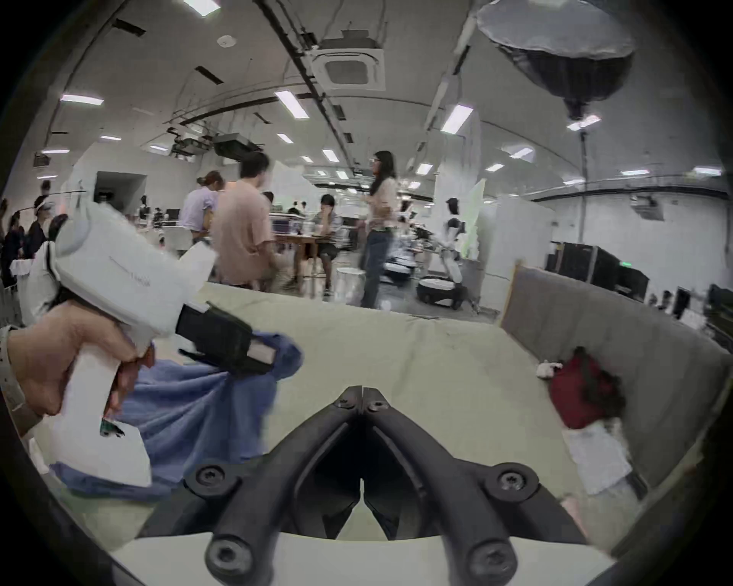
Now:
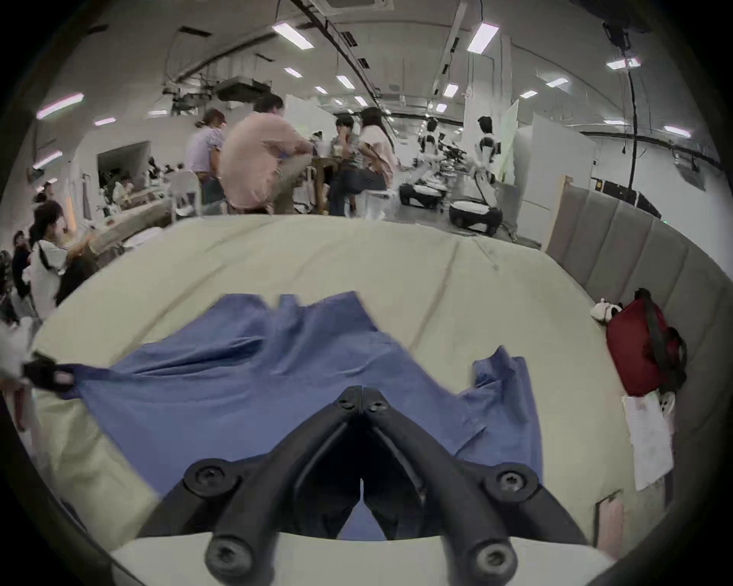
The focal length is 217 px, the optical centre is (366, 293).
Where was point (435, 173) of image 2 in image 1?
[404, 250]
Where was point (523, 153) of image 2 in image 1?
[486, 228]
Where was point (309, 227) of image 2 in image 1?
[293, 310]
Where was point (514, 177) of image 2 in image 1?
[478, 252]
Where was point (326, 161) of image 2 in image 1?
[307, 239]
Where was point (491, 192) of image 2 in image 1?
[456, 268]
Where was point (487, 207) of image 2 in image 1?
[452, 283]
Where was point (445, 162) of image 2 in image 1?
[414, 241]
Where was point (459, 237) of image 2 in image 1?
[422, 320]
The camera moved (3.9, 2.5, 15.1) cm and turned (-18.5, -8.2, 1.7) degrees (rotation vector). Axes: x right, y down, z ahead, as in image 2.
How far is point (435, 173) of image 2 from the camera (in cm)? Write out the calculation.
In image 1: (404, 250)
Lens distortion: too large to triangulate
Depth ≈ 331.8 cm
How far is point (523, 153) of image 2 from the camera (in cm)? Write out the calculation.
In image 1: (486, 228)
Lens distortion: too large to triangulate
Depth ≈ 203.5 cm
